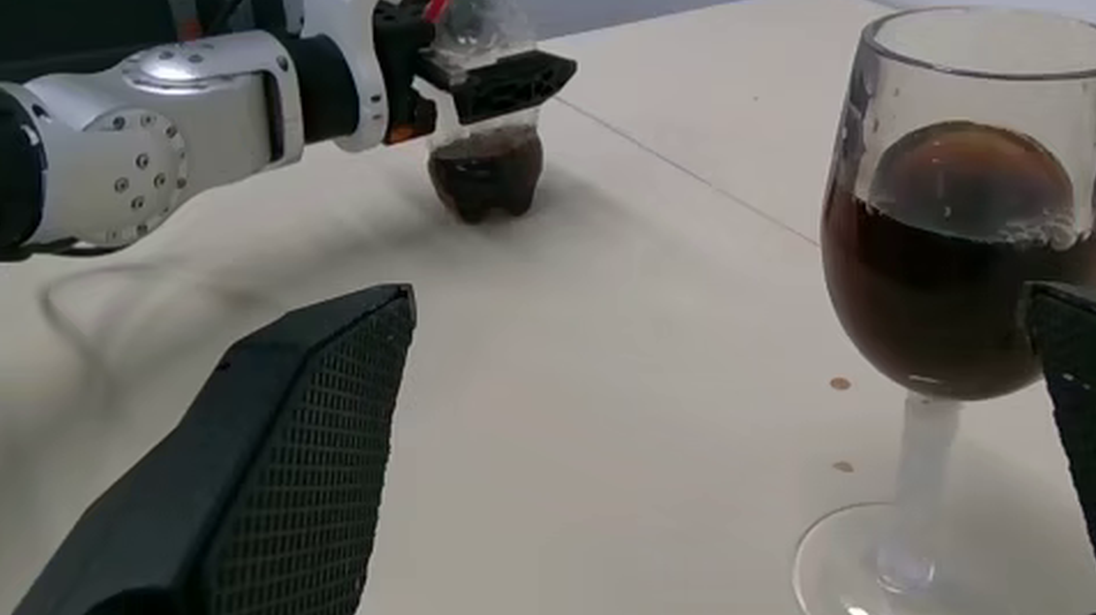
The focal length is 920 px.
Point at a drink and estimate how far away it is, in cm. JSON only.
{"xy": [963, 219], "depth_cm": 20.5}
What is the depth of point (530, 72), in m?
0.454
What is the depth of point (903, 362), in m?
0.228
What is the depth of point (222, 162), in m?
0.383
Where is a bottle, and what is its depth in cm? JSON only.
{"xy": [486, 162], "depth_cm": 48.3}
